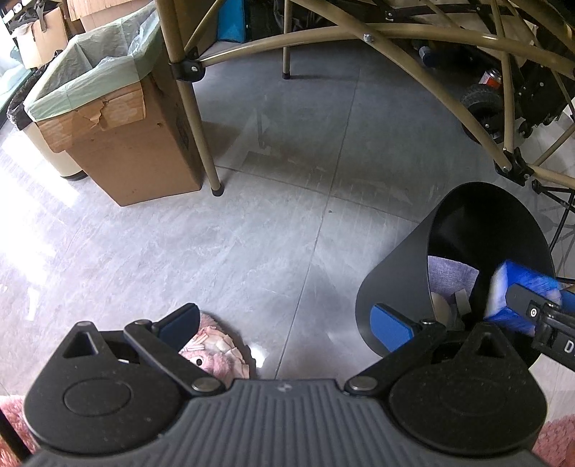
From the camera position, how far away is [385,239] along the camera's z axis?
0.514 m

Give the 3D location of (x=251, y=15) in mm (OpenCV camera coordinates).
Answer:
(-112, -708, 624)

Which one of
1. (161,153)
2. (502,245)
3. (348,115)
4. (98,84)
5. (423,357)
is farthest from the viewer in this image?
(348,115)

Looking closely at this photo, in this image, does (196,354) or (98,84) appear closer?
(98,84)

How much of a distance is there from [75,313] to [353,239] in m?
0.621

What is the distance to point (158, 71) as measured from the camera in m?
0.280

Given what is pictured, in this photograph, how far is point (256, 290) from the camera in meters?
0.476

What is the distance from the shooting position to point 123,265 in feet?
1.584

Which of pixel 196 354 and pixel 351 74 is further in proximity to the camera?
pixel 351 74

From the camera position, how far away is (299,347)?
442mm

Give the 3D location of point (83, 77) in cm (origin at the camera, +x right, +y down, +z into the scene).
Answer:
(-25.3, -20.3, 21.5)

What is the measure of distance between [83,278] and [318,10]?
2.069ft

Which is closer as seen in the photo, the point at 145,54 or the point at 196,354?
the point at 145,54

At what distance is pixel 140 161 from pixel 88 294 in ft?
1.027

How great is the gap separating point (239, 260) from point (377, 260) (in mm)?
262

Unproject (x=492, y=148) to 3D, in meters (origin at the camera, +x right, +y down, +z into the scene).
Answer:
(0.209, -0.093, 0.200)

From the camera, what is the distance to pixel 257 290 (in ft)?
1.560

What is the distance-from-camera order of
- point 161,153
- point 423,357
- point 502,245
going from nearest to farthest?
point 423,357
point 502,245
point 161,153

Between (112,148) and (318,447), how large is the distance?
472 mm

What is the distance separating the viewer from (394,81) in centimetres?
70.2

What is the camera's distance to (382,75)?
70.9 cm

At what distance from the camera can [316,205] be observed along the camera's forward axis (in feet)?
1.762

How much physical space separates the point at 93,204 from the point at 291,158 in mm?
495
